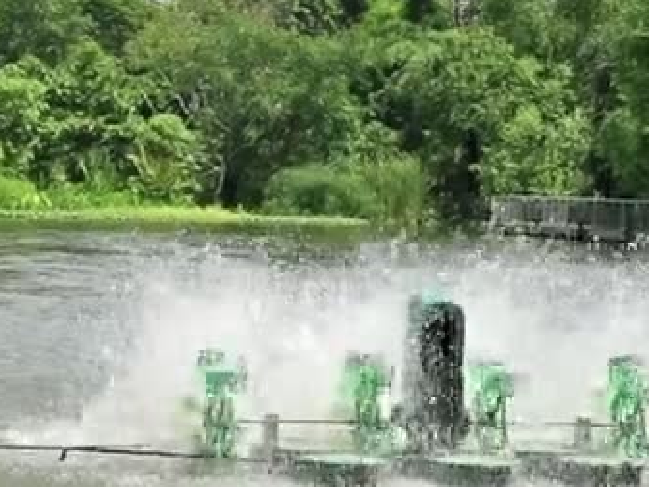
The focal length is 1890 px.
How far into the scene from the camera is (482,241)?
5201 centimetres

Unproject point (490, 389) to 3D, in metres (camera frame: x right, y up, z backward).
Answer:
(1.05, -0.93, -12.00)

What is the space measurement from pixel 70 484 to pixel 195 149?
62.1 m

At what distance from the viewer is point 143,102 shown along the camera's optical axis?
249 ft

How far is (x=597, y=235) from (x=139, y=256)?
54.1ft

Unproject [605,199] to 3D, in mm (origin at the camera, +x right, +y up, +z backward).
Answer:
(7979, 1256, -54070)

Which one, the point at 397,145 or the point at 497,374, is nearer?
the point at 497,374

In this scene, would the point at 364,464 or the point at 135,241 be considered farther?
the point at 135,241

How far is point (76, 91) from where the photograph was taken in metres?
75.3

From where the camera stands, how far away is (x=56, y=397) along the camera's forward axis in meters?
16.8

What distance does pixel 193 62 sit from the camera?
7423 cm

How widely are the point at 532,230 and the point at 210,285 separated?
29.9 metres

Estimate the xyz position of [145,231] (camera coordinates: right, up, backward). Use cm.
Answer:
(-526, 34, -5532)

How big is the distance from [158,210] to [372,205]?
8.48 m

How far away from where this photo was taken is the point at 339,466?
1140 centimetres

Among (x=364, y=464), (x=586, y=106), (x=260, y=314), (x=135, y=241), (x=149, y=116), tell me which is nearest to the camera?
(x=364, y=464)

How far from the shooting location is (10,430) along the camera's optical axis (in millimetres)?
14568

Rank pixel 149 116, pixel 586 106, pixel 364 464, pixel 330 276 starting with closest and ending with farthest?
pixel 364 464 < pixel 330 276 < pixel 586 106 < pixel 149 116

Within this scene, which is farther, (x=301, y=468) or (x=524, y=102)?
(x=524, y=102)

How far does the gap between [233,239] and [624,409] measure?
3753 cm

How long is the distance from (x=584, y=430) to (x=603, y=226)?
40.1m

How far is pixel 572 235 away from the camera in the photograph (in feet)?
175

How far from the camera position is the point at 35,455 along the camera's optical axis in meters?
13.1
